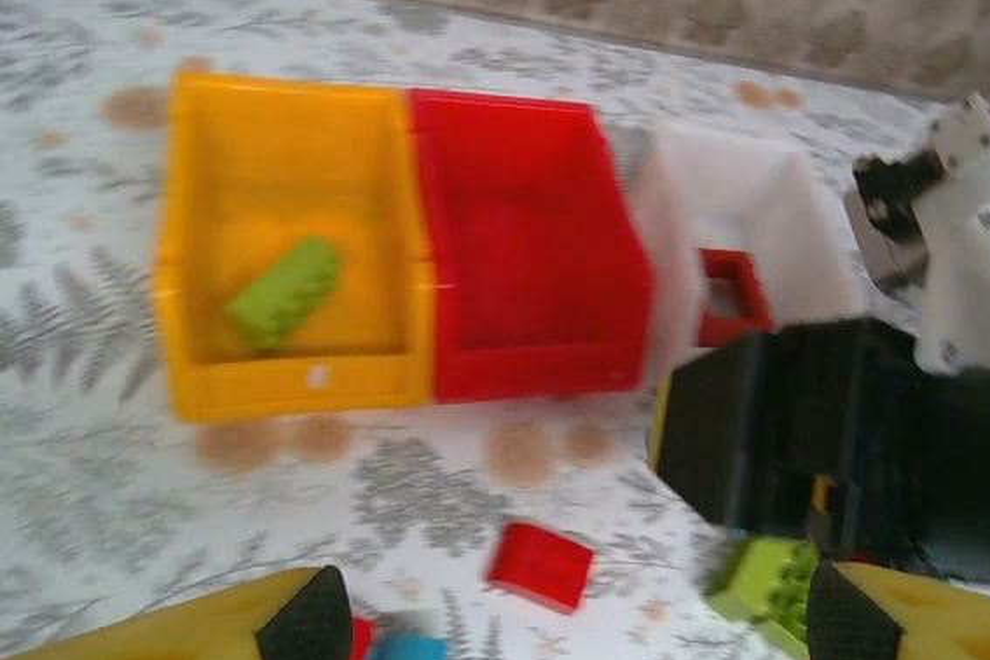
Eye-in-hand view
When the red oblong plastic brick at (542, 564) is pulled away from the lime green lego at (297, 285), which side of the red oblong plastic brick at (542, 564) goes last, right or left?
Answer: left
Is it untrue that the lime green lego at (297, 285) is not left of the red oblong plastic brick at (542, 564)?
Answer: yes
Centered and lined up on top of the yellow container at (276, 163), would the lime green lego at (297, 285) extend past both ends of it?
Answer: no
If a robot planned a grasp for the yellow container at (276, 163) assuming it was the size of the red oblong plastic brick at (542, 564), would it overestimate or underestimate the object's width?
Answer: underestimate
Does the left side of the frame lie nearer to the yellow container at (276, 163) than the right side does?
Answer: yes
